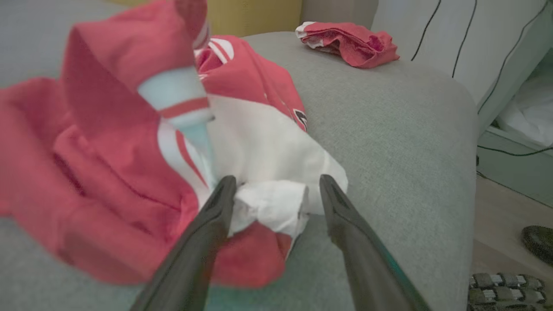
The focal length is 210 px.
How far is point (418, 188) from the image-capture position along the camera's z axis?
17.3 cm

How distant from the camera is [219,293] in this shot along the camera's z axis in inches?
4.21

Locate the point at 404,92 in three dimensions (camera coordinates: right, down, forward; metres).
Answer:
(0.178, -0.101, 0.291)

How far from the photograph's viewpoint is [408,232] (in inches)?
5.72

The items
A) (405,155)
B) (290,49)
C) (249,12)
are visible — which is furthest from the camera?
(249,12)

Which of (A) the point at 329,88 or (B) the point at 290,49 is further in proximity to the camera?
(B) the point at 290,49

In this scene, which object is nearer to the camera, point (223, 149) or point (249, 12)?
point (223, 149)

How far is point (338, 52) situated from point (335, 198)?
0.357m

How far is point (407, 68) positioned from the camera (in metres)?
0.366

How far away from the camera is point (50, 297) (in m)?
0.096

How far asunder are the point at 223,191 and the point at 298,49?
14.56 inches

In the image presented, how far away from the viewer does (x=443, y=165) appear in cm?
19.6

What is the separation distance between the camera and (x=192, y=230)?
0.070 m

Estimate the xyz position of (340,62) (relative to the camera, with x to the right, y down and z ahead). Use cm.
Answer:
(10.5, -16.9, 34.5)

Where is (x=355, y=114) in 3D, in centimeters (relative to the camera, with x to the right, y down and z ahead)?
(8.7, -5.6, 23.4)

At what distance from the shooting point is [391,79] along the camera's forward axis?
319mm

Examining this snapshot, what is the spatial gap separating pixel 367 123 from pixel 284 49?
0.238 metres

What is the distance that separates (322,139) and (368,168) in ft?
0.158

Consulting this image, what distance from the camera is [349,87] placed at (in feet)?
0.920

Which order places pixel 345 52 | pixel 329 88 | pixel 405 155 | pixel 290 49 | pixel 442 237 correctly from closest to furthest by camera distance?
pixel 442 237
pixel 405 155
pixel 329 88
pixel 345 52
pixel 290 49

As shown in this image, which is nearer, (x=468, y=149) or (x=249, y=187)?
(x=249, y=187)

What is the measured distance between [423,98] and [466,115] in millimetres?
59

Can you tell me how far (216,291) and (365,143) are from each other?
0.173 metres
